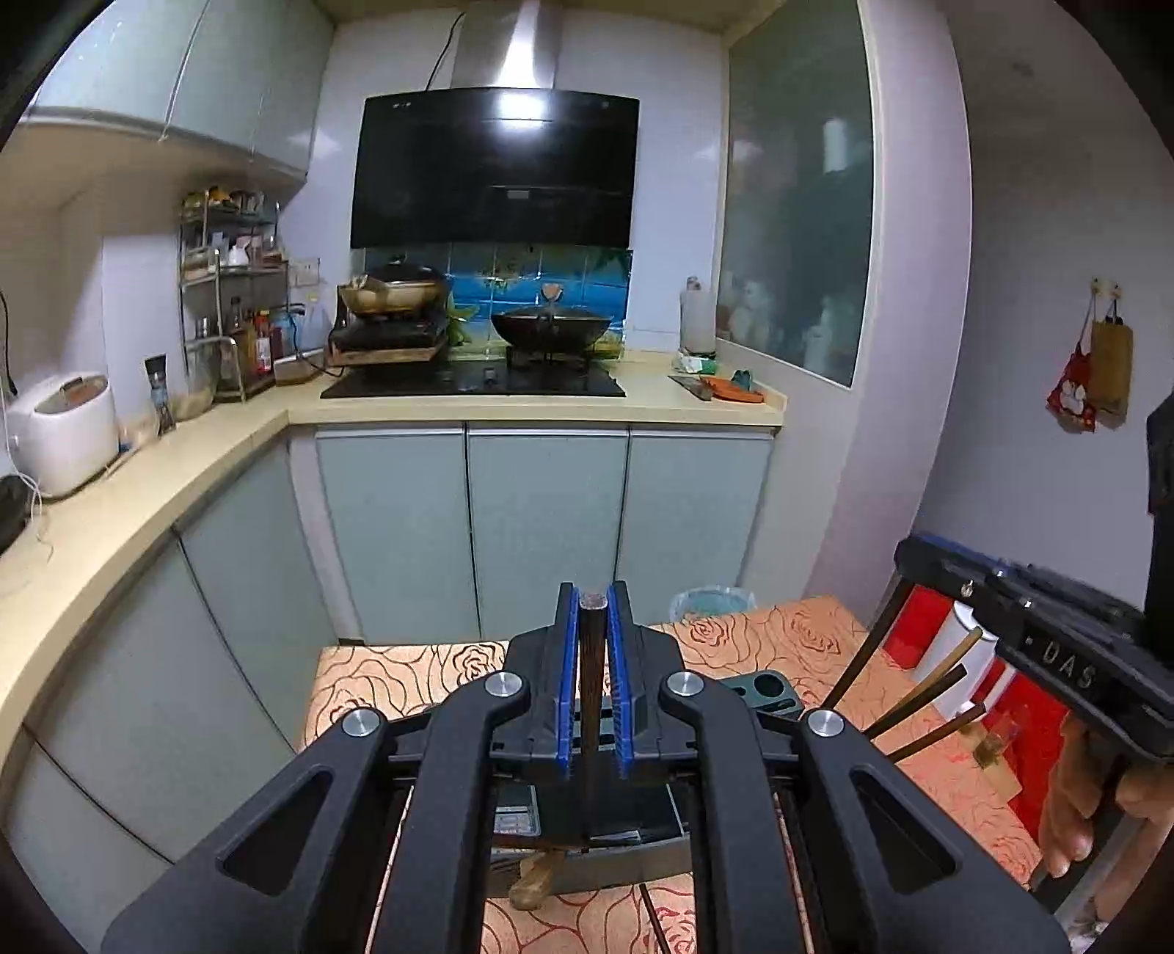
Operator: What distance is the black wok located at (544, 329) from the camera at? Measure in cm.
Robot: About 102.1 cm.
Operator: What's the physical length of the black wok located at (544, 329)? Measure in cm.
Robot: 28.3 cm end to end.
